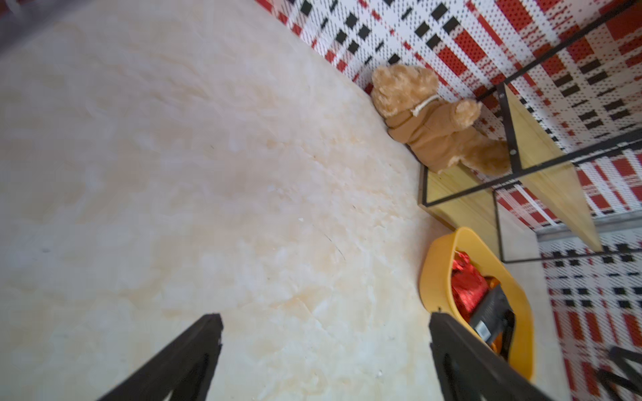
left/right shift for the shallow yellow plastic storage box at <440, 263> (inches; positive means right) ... 7
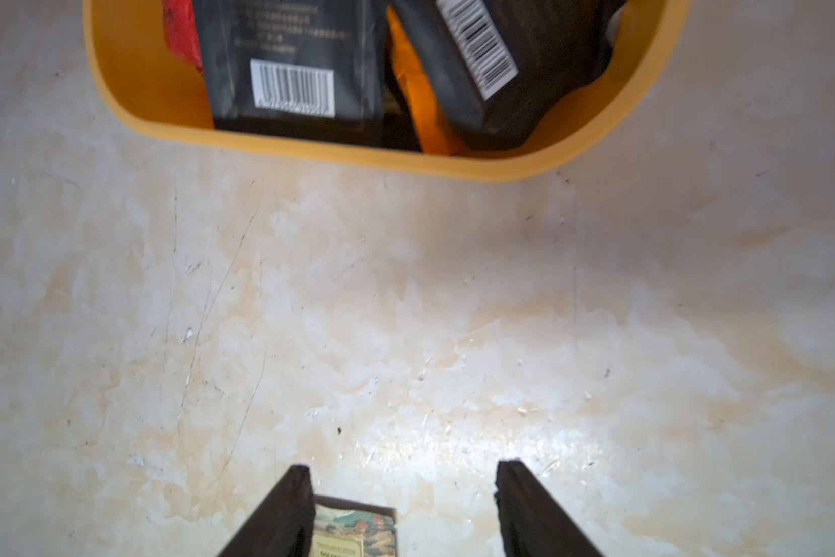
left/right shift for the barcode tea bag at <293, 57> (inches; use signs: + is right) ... -2
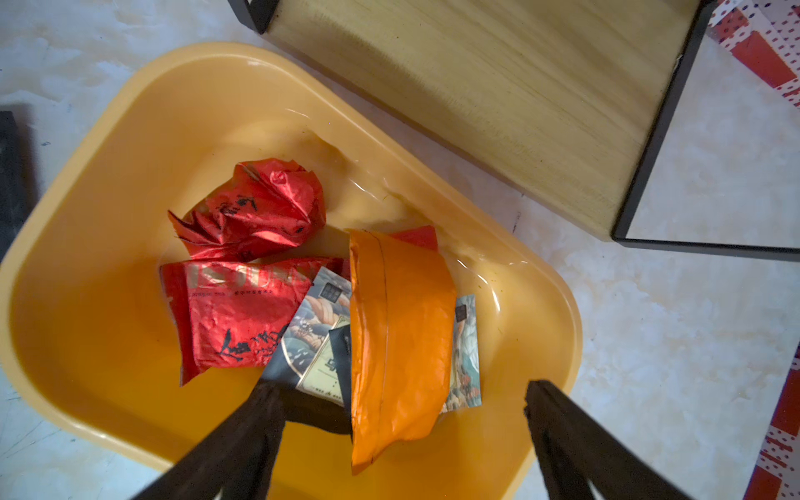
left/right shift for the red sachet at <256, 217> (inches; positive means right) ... -3
